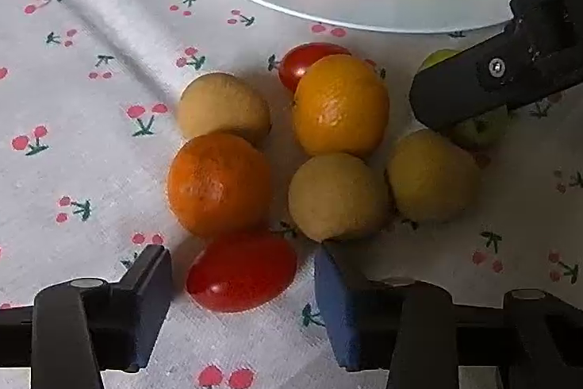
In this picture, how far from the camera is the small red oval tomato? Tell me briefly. Close to 15.1 centimetres.
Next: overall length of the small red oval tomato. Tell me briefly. around 3.2 centimetres
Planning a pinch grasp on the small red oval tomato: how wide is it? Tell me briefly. The small red oval tomato: about 2.1 centimetres.
